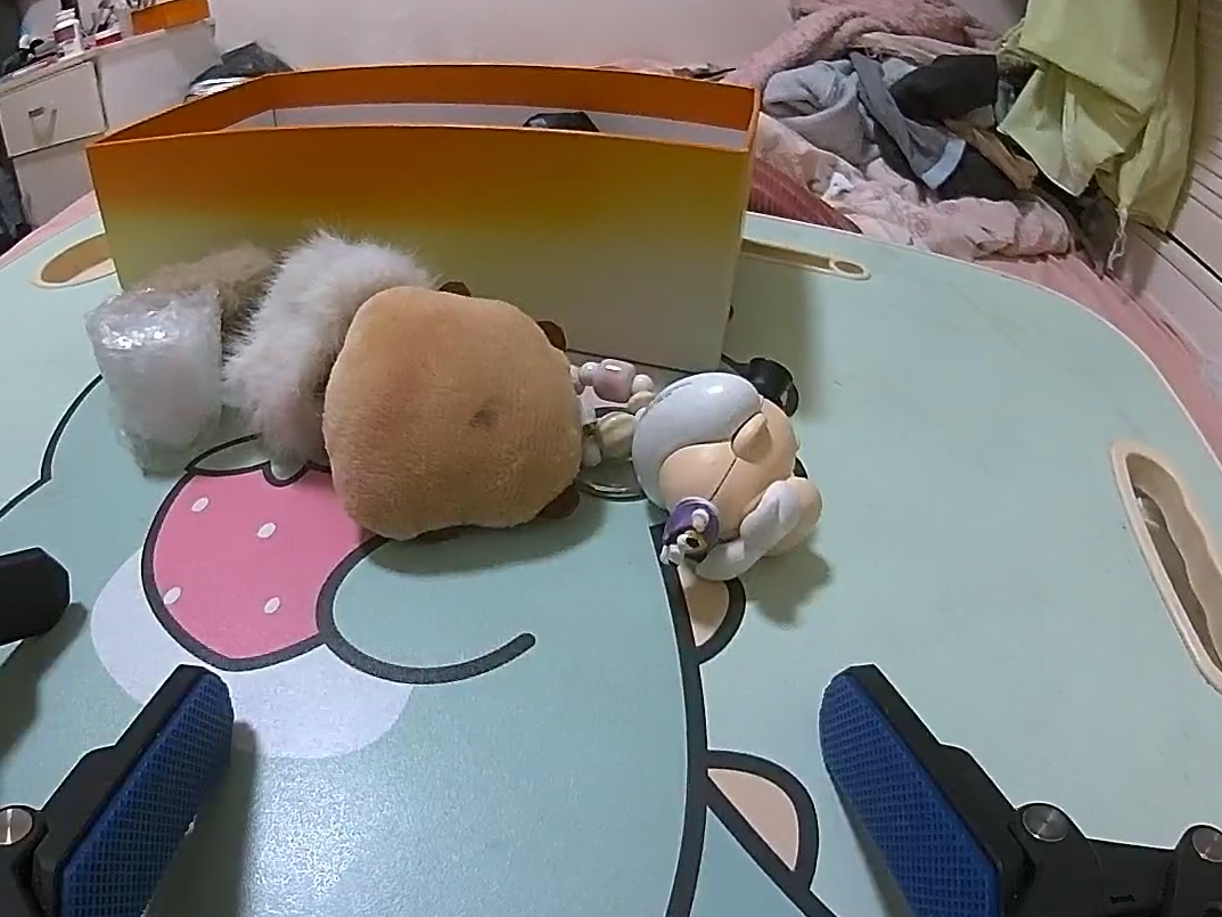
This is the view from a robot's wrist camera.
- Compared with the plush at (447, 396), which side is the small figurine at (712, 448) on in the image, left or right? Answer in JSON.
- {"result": "right"}
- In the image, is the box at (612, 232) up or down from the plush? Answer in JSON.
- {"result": "up"}
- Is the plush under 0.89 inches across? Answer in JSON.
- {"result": false}
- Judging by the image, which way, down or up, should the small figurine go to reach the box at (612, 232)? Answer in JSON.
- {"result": "up"}
